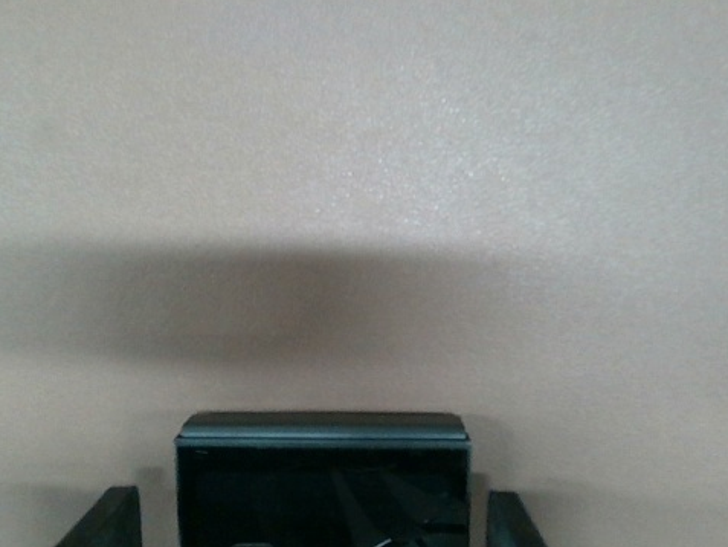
How far is the small squarish black phone at <324, 530> from where the picture was taken? Roughly is fine.
14 cm
How far away from the viewer does the spot at <261, 107> sit? Roughly is fine.
15 cm
What is the distance between the spot at <342, 543> and the spot at <254, 356>, measured point to point? Roughly is fine.
5 cm
I'd like the distance from the camera to the spot at <254, 356>. Roughly is fine.
16 cm
Camera distance of the spot at <464, 375>? Roughly is fine.
16 cm
Could you estimate how far the spot at <342, 543> is from the camera? Roughly is fine.
14 cm
I need the actual distance from the small squarish black phone at <324, 530> to the spot at <464, 375>, not the on-screen one. Roughly is fine.
5 cm
What's the distance from my viewpoint to the spot at <702, 408>? Roughly is fine.
15 cm
